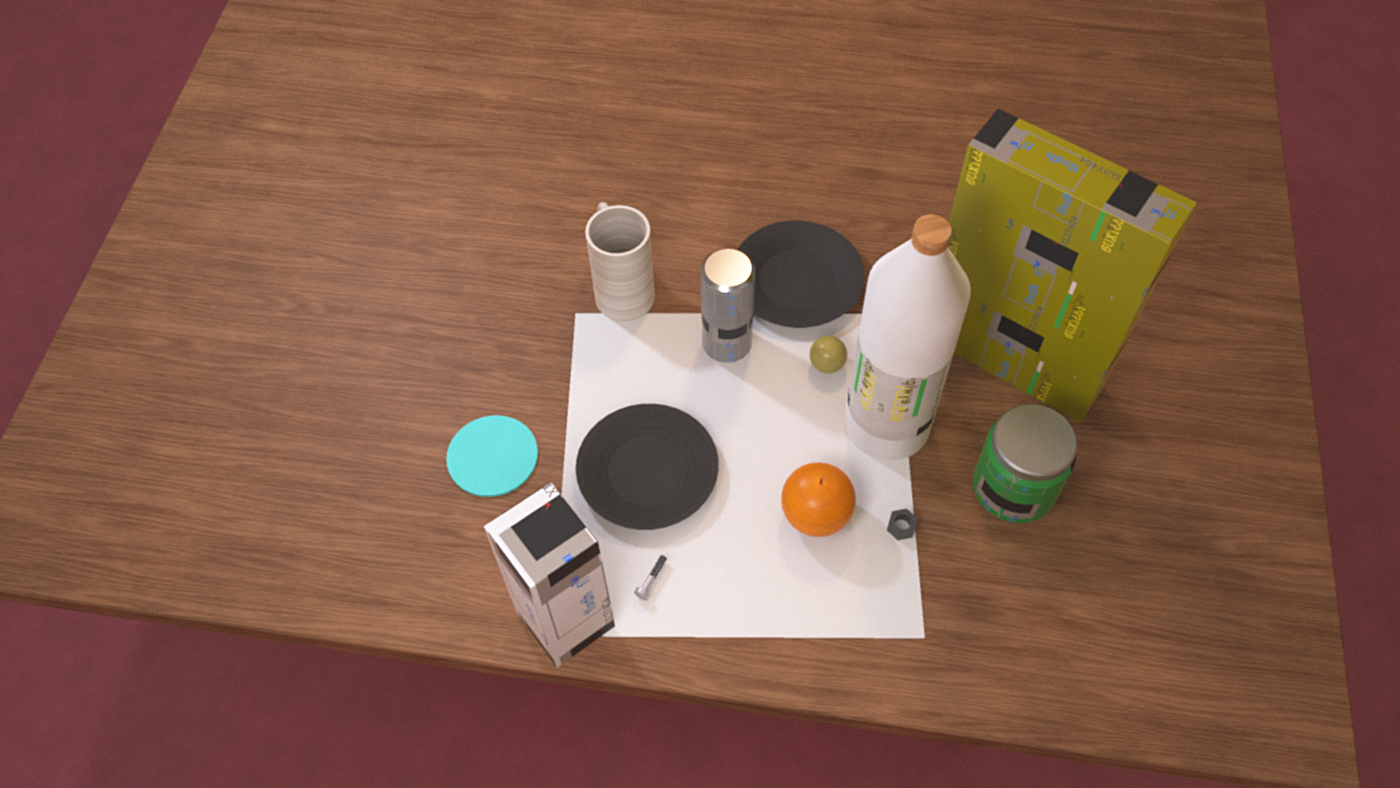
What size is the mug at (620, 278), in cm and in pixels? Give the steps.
Real size: about 12.2 cm
Opposite edges: (615, 206), (624, 320)
Apparent size = sqrt((624 - 615)^2 + (320 - 206)^2) = 114 px
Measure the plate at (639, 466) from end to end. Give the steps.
Real size: about 14.1 cm
Opposite edges: (576, 466), (718, 466)
Apparent size = 718 - 576 = 142 px
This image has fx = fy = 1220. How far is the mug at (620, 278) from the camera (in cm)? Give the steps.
Distance from the camera = focal length * real size / apparent size = 1220 * 12.2 / 114 = 130.6 cm
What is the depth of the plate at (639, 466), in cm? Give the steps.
Distance from the camera = focal length * real size / apparent size = 1220 * 14.1 / 142 = 121.1 cm
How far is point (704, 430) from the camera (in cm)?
123.0
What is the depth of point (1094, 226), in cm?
103.6
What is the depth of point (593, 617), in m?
1.088
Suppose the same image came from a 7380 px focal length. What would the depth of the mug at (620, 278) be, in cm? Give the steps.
Distance from the camera = focal length * real size / apparent size = 7380 * 12.2 / 114 = 789.8 cm
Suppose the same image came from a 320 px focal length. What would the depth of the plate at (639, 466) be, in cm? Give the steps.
Distance from the camera = focal length * real size / apparent size = 320 * 14.1 / 142 = 31.8 cm
